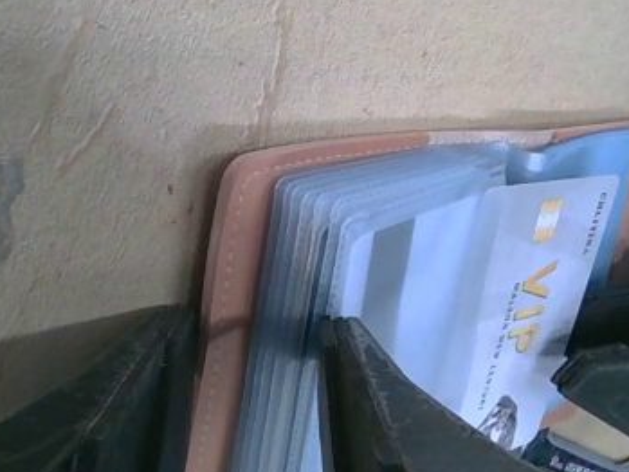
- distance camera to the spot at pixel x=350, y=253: 14.6 centimeters.
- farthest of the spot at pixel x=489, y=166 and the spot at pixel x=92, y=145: The spot at pixel x=489, y=166.
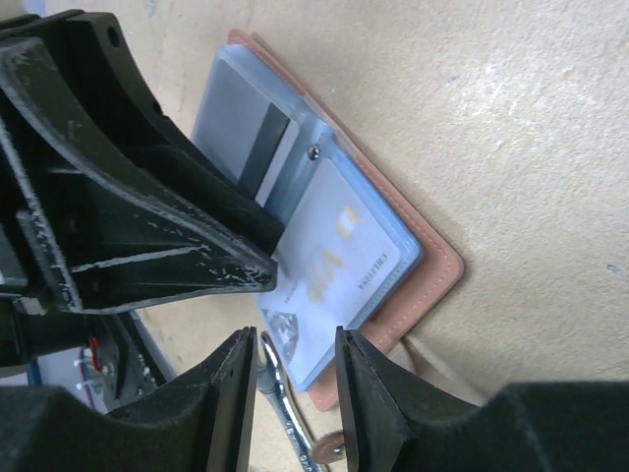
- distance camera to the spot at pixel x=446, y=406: 7.5 centimeters.
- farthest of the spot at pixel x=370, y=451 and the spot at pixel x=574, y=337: The spot at pixel x=574, y=337.
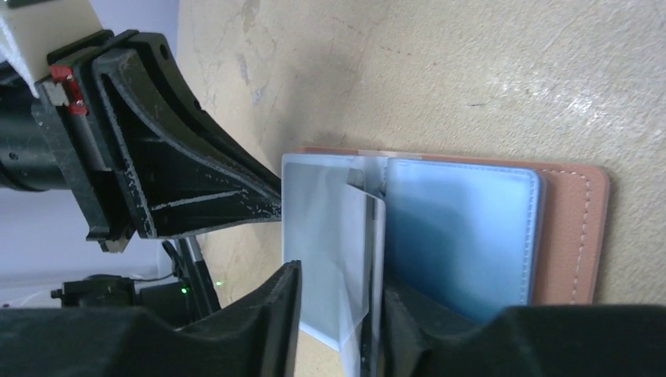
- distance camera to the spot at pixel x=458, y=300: 11.5 centimeters.
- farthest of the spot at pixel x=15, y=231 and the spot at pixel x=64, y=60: The spot at pixel x=15, y=231.
